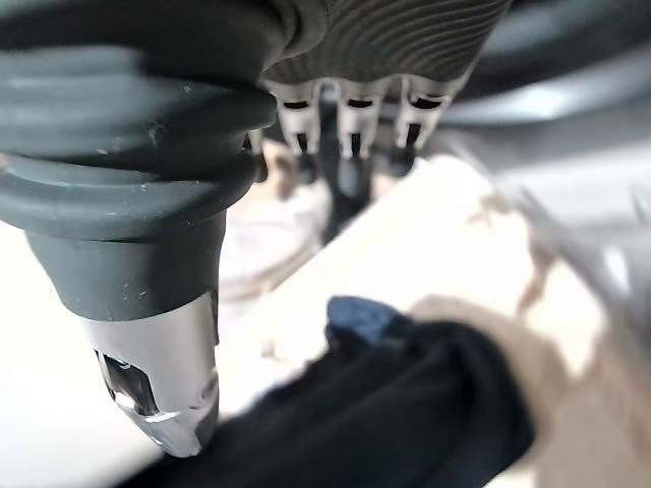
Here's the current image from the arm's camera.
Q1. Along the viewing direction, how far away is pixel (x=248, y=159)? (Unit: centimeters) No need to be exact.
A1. The camera is 7 cm from pixel (x=248, y=159).

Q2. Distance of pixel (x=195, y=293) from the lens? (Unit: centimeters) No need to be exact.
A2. Maybe 7 cm.

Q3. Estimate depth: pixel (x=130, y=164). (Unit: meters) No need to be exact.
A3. Its depth is about 0.05 m.

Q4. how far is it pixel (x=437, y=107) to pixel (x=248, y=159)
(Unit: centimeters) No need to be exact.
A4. About 11 cm.

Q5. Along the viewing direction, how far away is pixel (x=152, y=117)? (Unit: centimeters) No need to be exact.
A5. About 5 cm from the camera.

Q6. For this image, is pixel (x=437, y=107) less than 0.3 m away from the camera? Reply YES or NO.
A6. YES

